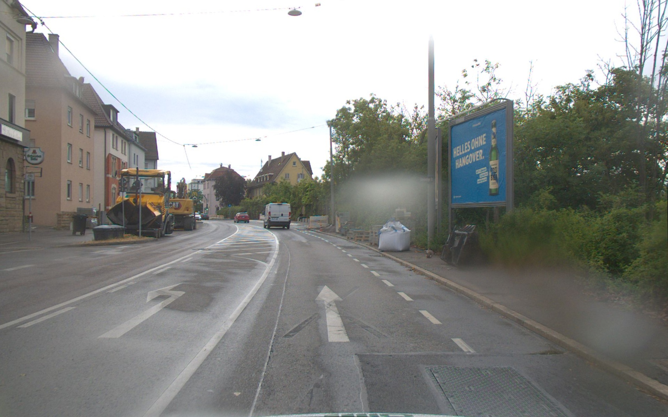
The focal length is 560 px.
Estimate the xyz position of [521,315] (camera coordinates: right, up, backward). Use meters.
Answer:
(2.61, -1.50, -8.03)

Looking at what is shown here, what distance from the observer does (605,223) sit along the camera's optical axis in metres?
11.1

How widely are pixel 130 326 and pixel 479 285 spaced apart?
672cm

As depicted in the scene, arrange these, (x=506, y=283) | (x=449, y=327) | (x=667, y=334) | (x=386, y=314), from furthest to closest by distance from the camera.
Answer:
(x=506, y=283) → (x=386, y=314) → (x=449, y=327) → (x=667, y=334)

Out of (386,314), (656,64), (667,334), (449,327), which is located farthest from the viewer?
(656,64)

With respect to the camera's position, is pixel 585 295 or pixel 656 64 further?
pixel 656 64

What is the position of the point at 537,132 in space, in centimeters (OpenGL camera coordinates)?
(616, 217, -1746)

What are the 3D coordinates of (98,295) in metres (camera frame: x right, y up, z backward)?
(-4.23, -1.51, -9.87)

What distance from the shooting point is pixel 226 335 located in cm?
685

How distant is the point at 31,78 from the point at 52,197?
347 inches

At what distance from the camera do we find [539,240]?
1347 cm

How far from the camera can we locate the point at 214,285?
1125 cm

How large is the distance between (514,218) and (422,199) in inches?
470

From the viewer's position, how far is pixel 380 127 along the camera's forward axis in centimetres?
4990

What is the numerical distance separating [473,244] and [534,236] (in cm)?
149

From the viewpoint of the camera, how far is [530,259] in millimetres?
12656

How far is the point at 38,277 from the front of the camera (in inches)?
490

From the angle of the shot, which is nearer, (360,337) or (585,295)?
(360,337)

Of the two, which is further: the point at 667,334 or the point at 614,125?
the point at 614,125

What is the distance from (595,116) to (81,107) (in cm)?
4210

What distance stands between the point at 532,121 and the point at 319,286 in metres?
12.0

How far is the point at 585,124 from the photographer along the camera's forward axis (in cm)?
1661

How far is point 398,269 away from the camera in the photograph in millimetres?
15337
